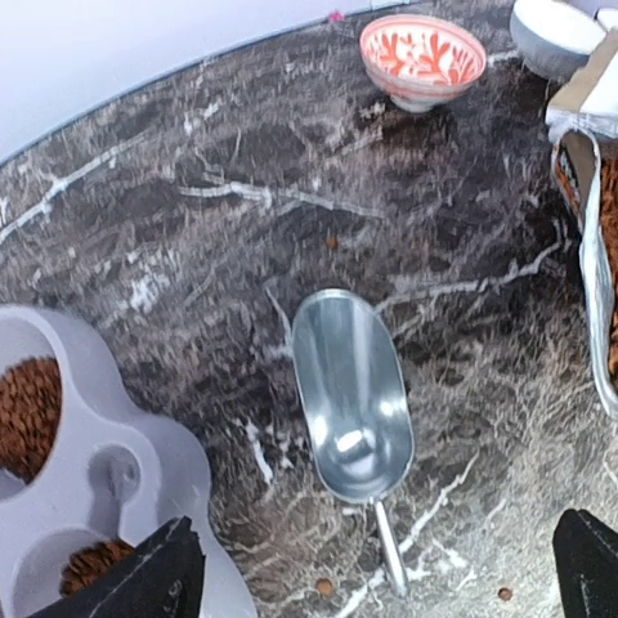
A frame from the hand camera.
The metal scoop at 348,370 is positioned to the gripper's left.
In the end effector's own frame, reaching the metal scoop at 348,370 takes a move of 15 mm to the left, 35 mm down and 136 mm forward.
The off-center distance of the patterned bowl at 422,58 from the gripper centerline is 48 mm to the right.
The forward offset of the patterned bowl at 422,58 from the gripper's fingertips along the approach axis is 396 mm.
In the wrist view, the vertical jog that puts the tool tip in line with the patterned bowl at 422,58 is 158 mm up.
